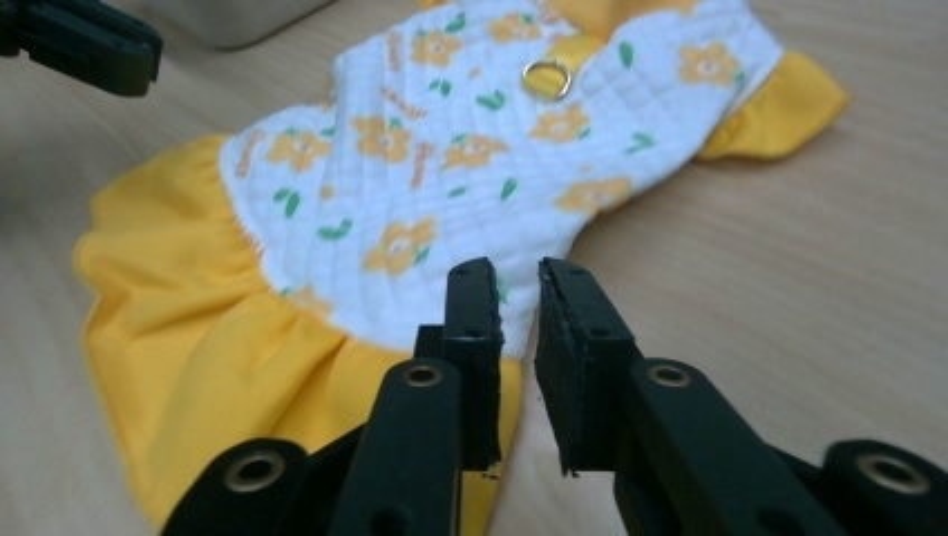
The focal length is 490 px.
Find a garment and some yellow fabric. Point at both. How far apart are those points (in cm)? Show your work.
Garment: at (271, 249), depth ≈ 19.8 cm
Yellow fabric: at (794, 106), depth ≈ 20.2 cm
Offset in the image plane ≈ 22.5 cm
Depth offset = 20.2 - 19.8 = 0.4 cm
Distance = sqrt(offset in the image plane^2 + depth offset^2) = sqrt(22.5^2 + 0.4^2) = 22.5 cm
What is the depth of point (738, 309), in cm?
16.5
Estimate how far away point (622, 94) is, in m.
0.217
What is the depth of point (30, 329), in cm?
20.3
